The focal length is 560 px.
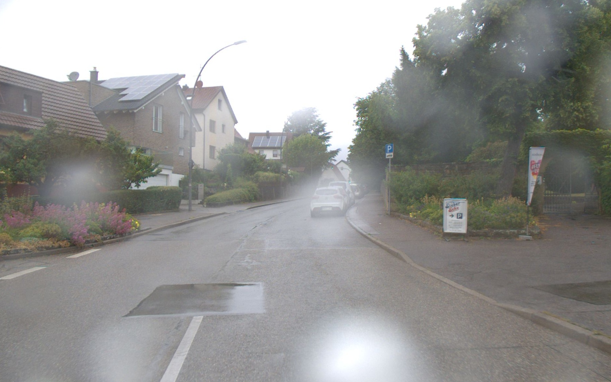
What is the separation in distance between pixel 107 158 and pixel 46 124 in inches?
222

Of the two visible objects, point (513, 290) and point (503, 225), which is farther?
point (503, 225)

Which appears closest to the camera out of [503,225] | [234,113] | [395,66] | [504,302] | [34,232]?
[504,302]

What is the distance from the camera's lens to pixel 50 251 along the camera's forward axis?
13.8m

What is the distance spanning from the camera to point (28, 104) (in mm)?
30229

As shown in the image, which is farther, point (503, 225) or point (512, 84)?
point (512, 84)

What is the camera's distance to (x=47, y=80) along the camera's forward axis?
33233 mm

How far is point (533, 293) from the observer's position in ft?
25.4

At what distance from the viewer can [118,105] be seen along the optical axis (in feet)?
143

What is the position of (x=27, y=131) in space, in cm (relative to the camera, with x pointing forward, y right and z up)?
(2909, -1426, 293)

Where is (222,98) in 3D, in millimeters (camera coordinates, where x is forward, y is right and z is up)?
(66348, -9812, 10391)

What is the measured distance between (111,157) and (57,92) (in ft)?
31.0

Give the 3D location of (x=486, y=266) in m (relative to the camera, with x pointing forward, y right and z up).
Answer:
(10.18, 3.30, -1.31)

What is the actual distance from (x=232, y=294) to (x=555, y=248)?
782 cm

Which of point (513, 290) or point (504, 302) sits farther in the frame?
point (513, 290)

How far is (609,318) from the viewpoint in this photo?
6.12 m

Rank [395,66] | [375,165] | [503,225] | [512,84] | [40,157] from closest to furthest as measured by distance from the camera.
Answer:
[503,225], [512,84], [40,157], [395,66], [375,165]

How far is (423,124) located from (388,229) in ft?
36.9

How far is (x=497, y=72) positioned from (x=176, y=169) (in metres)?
34.5

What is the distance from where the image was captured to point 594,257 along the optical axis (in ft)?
35.2

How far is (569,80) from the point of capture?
19.7 meters

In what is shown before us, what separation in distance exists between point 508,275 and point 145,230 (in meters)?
13.8

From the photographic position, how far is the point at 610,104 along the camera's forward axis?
109 ft
